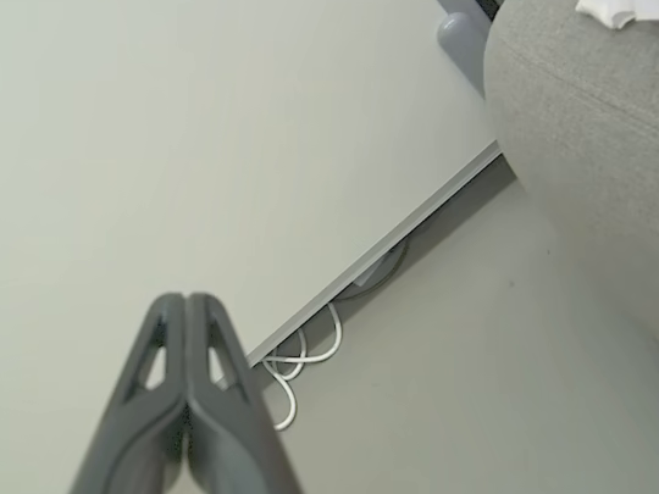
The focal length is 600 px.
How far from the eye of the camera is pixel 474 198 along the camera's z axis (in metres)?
0.89

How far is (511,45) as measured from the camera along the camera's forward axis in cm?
42.6

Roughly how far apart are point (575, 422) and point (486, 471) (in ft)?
0.31

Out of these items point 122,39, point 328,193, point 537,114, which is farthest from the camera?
point 328,193

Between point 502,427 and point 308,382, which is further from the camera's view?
point 308,382

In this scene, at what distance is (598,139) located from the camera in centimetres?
33.7

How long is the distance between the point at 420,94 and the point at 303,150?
0.15 m

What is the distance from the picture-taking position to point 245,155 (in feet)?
2.35

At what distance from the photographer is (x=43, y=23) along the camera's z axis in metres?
0.58

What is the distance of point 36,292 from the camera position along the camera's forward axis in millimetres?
715

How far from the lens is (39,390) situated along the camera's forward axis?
0.78 metres

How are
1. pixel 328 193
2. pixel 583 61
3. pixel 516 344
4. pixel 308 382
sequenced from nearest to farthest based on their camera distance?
pixel 583 61, pixel 516 344, pixel 328 193, pixel 308 382

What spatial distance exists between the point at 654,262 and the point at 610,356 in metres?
0.34

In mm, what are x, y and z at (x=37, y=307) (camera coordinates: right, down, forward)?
(-380, 79, 725)

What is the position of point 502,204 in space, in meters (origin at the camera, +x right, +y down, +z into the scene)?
(0.218, -0.054, 0.854)

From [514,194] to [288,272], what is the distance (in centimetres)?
30.8

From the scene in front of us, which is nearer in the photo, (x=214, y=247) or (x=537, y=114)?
(x=537, y=114)

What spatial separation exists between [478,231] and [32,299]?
23.29 inches

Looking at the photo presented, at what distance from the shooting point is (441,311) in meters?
0.80

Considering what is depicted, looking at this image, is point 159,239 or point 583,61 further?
point 159,239

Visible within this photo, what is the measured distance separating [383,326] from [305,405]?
154 millimetres

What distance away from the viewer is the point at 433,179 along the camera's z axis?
810 mm

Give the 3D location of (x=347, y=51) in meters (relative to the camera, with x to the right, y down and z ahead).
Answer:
(0.016, -0.217, 0.699)
